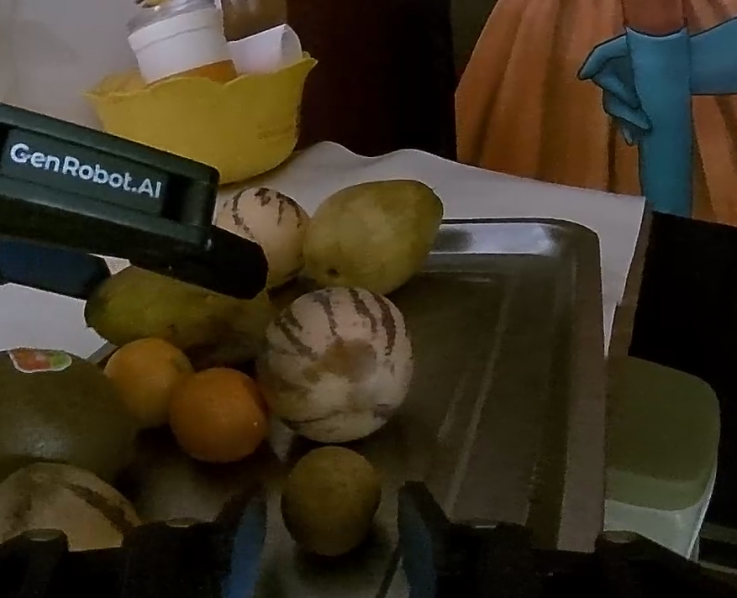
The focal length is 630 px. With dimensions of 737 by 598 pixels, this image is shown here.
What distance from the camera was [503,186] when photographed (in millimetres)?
489

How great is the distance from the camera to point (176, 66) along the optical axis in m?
0.482

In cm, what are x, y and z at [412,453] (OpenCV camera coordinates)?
(1.5, 5.0, 20.1)

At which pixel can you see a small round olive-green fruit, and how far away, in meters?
[328, 496], 0.156 meters

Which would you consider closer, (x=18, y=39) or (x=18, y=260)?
(x=18, y=260)

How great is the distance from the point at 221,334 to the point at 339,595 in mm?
123

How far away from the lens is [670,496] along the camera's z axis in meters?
0.537

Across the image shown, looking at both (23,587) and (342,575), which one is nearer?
(23,587)

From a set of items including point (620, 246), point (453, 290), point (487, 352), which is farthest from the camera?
point (620, 246)

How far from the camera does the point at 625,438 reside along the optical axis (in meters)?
0.602

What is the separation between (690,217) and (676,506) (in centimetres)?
34.6

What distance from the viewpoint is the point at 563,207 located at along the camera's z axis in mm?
444

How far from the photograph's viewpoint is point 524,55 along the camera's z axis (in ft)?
2.306

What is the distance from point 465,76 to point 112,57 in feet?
1.387

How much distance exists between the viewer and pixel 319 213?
0.973 ft

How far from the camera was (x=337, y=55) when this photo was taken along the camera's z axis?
2.246 feet

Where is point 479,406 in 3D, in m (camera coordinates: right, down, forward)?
(0.040, 0.038, 0.220)
